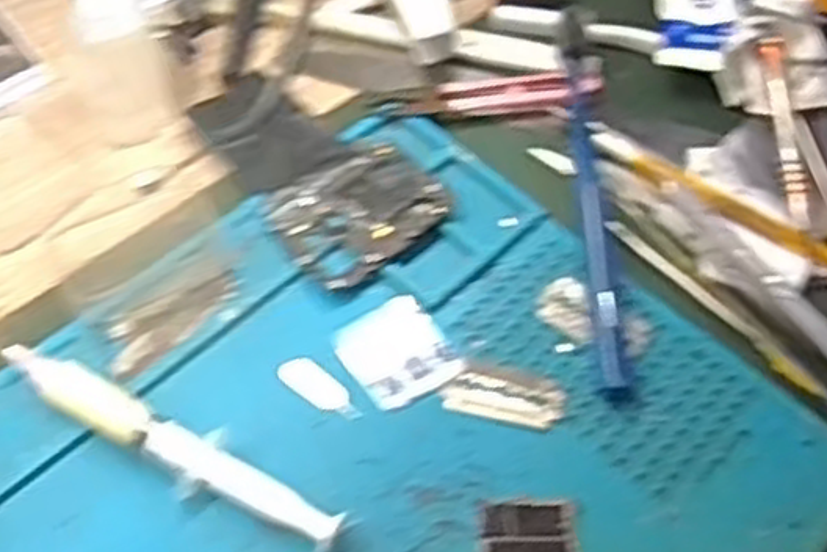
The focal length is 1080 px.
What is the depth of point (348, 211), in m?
0.436
